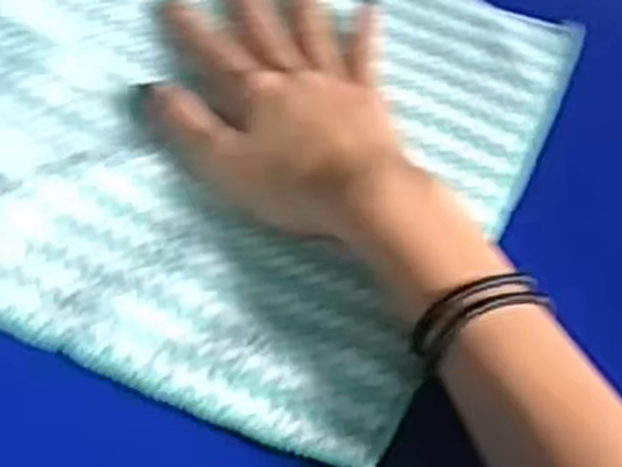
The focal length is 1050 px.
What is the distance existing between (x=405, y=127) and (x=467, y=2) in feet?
0.328

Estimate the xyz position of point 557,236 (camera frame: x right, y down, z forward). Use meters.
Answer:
(0.119, 0.001, 0.514)

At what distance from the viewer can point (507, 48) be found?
52.1cm

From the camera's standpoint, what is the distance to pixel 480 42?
1.707 ft

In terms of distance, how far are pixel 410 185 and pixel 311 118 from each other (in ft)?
0.203

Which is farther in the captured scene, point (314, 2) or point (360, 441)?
point (314, 2)

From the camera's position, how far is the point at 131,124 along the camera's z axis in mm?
451

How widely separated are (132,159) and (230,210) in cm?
5.0

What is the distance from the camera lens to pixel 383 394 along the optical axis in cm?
38.6

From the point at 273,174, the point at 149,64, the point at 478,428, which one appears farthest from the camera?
the point at 149,64

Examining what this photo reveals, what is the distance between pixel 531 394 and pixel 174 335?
130 mm

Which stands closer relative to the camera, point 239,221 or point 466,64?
point 239,221

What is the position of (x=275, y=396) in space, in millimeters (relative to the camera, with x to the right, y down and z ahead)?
(-13, 58, 376)

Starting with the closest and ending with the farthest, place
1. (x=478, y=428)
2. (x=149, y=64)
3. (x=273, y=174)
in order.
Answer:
(x=478, y=428), (x=273, y=174), (x=149, y=64)

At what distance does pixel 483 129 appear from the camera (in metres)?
0.482

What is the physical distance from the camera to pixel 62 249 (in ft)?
1.336

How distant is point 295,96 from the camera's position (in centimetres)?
43.9

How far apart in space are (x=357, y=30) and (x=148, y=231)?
15.7 centimetres

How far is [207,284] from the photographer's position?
15.78 inches

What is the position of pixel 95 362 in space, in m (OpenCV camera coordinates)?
(-0.078, 0.047, 0.377)

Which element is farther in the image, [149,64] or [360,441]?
[149,64]

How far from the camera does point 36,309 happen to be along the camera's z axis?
38.5cm

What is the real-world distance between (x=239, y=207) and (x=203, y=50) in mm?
97
